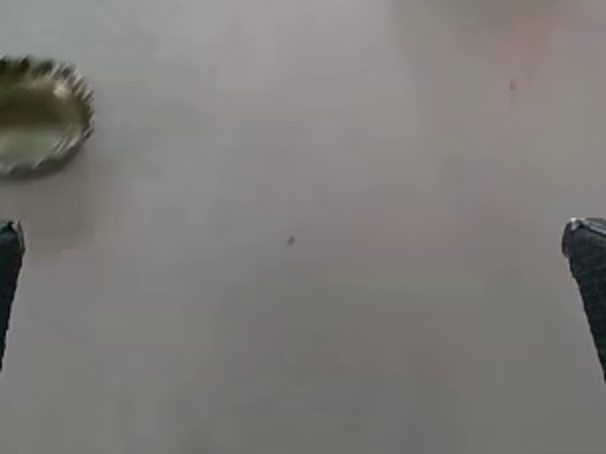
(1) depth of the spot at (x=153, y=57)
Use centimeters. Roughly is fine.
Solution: 18
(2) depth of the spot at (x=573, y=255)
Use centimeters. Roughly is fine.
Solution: 10
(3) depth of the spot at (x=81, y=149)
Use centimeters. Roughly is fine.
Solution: 16
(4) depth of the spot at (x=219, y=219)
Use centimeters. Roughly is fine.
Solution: 15
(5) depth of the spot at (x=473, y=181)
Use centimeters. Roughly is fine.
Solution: 17
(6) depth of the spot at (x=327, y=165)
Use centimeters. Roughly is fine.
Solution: 17
